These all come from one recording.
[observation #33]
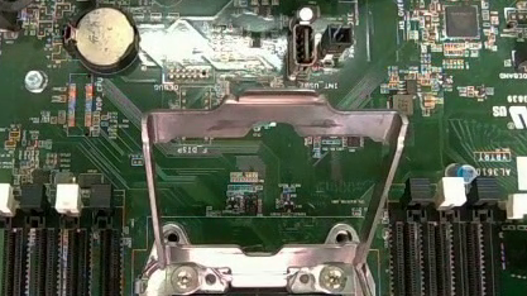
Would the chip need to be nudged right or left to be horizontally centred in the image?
left

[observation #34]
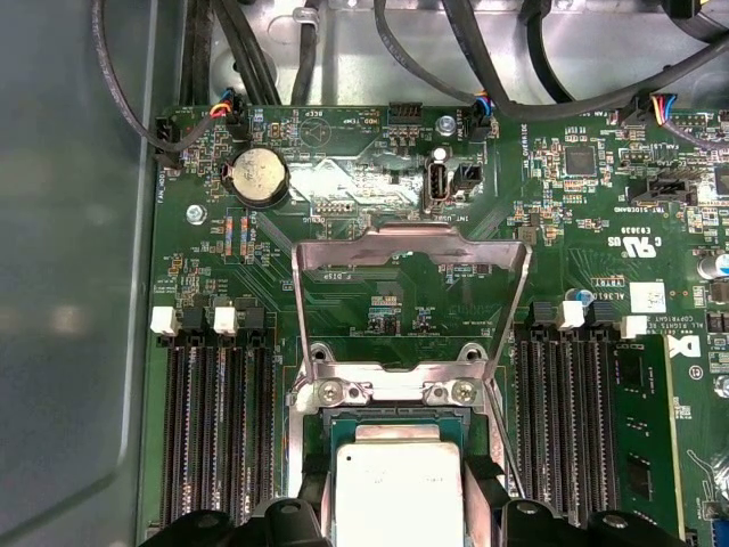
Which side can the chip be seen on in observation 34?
right

